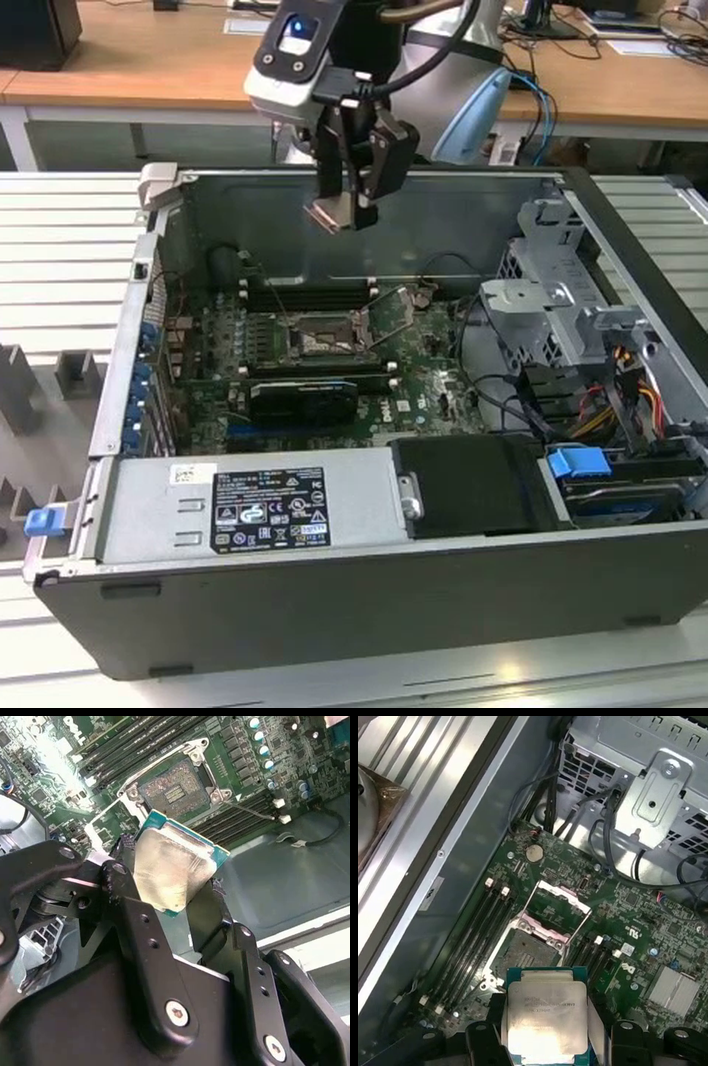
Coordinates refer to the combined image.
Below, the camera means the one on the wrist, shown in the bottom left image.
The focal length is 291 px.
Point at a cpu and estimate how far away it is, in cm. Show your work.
Pixel: (172, 872)
Opposite edges: (135, 846), (202, 886)
Span in pixels = √((202 - 135)² + (886 - 846)²) = 78 px
True span ≈ 4.1 cm
Distance from the camera = focal length × true span / span in pixels = 291 × 4.1 / 78 = 15.3 cm
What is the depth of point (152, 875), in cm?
14.8
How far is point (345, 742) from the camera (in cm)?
26.3
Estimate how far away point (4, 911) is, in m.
0.068
